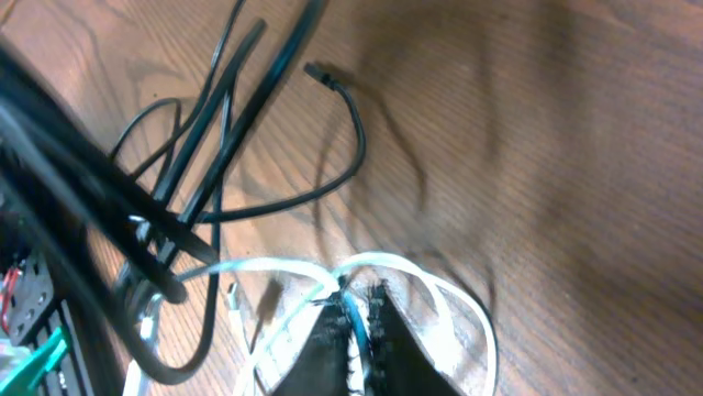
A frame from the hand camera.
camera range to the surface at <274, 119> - 0.267 m
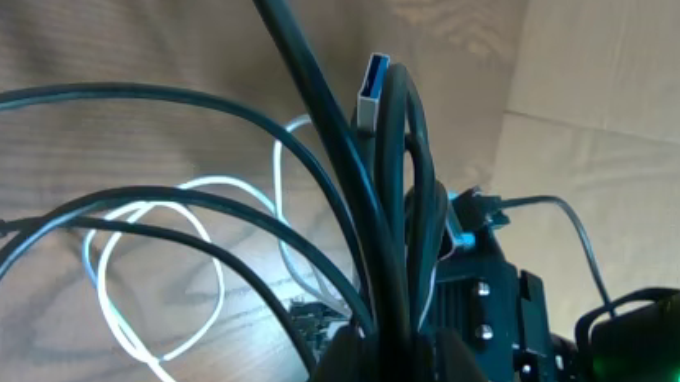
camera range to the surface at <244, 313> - 0.421 m
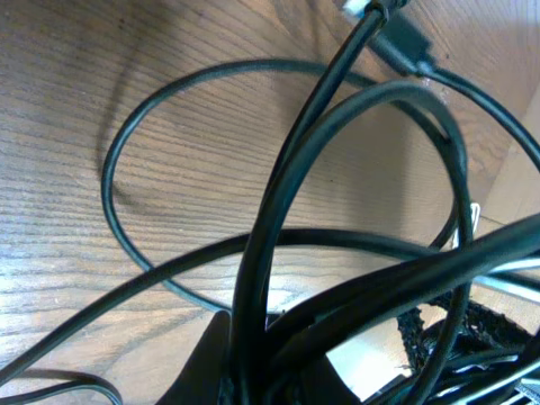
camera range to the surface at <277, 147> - 0.241 m
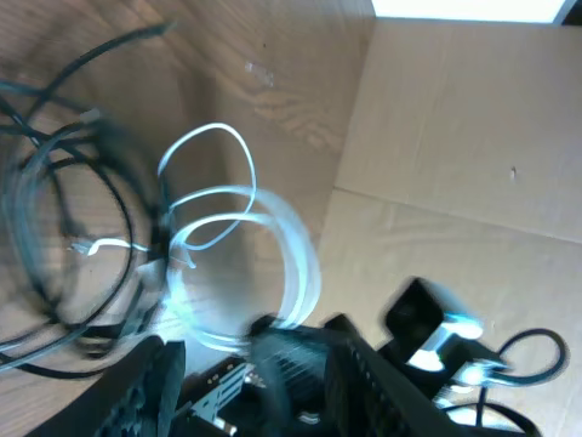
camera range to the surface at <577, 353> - 0.807 m
